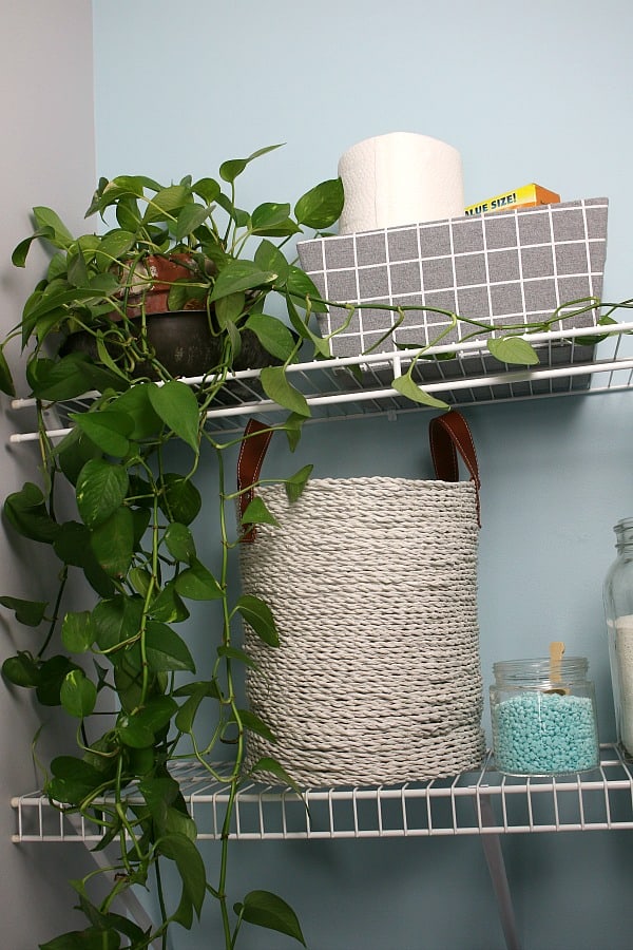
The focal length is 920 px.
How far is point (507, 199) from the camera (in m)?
0.990
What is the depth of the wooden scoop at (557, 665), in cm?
90.8
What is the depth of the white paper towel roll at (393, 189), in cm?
102.0
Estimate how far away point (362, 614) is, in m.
0.925
